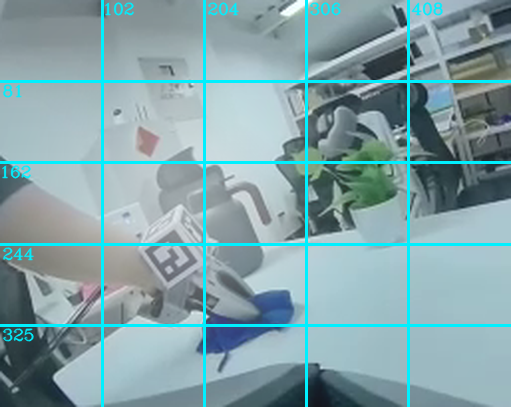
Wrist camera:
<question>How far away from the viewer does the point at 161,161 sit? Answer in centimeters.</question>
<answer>Maybe 190 centimeters.</answer>
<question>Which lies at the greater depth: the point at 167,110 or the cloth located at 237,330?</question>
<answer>The point at 167,110 is the farther one.</answer>
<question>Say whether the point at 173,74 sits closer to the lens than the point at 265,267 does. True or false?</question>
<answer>false</answer>
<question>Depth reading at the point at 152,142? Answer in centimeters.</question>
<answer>About 188 centimeters.</answer>
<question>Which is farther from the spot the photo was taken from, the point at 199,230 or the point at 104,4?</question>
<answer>The point at 104,4 is further away.</answer>
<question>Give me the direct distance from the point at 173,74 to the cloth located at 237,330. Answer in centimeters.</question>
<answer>approx 255 centimeters</answer>
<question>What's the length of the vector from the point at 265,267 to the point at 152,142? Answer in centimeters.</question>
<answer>About 147 centimeters.</answer>
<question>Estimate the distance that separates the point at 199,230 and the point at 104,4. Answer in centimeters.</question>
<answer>Looks like 284 centimeters.</answer>
